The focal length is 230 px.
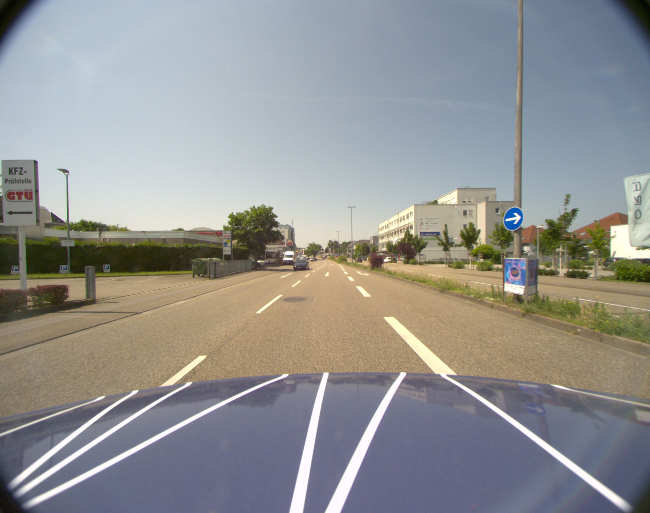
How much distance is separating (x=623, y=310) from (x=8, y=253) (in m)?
36.1

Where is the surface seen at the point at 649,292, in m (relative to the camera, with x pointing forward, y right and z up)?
(10.01, 14.19, -1.48)

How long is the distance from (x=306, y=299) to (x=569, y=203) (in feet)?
64.3

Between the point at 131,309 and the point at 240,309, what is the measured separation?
12.1ft

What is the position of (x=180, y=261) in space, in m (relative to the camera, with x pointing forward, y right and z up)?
(22.96, -14.67, -0.21)

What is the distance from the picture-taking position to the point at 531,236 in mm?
74745

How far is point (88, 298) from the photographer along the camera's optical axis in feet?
30.9

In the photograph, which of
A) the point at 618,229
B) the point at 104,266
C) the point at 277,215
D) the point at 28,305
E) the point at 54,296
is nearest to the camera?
the point at 28,305

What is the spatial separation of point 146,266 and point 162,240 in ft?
17.8

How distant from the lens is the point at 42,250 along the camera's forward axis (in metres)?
18.9

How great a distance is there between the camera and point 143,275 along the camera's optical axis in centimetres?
1937

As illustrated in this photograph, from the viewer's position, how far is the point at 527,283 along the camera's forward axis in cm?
533

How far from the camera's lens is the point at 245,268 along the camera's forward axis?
2362 centimetres

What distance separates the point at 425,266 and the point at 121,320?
121ft

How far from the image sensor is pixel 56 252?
63.1 ft

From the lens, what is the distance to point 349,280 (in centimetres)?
1566

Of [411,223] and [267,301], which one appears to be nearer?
[267,301]

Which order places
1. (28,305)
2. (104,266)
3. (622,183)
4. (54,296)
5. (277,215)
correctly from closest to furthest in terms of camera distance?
(28,305), (54,296), (622,183), (104,266), (277,215)

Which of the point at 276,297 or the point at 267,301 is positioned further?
the point at 276,297

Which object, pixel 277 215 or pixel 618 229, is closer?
pixel 277 215

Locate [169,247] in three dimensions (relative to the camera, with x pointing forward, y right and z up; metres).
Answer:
(22.48, -15.40, 1.11)

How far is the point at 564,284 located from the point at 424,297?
10.8 m

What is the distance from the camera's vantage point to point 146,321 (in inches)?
254
